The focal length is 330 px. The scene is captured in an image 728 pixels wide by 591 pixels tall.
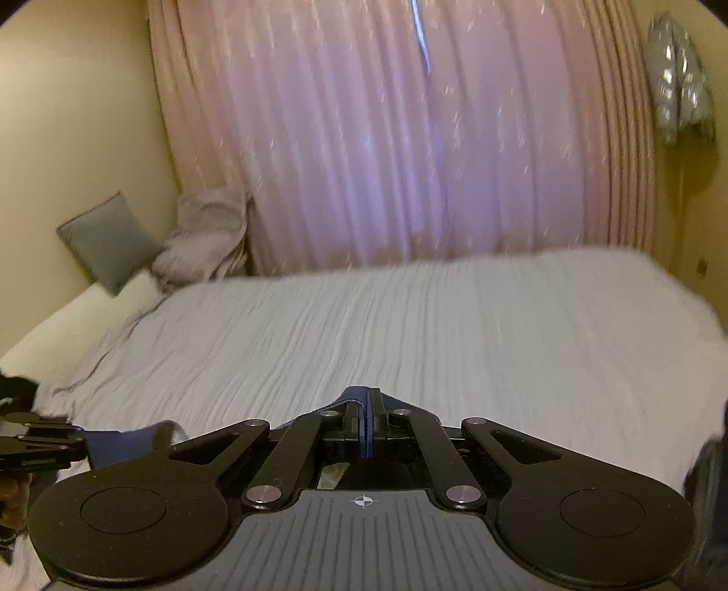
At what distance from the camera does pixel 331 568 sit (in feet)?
0.14

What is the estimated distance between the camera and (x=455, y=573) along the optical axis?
41 mm

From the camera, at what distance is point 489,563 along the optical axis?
0.136 ft

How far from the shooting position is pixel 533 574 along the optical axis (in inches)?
1.47

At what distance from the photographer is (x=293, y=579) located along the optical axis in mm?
40

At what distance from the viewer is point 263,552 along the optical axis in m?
0.04

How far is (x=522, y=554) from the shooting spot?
0.04m

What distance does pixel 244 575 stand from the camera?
0.129ft

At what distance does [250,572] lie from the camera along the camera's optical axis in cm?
4.0

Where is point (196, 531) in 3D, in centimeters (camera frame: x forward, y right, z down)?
(4.5, -2.8, 3.8)
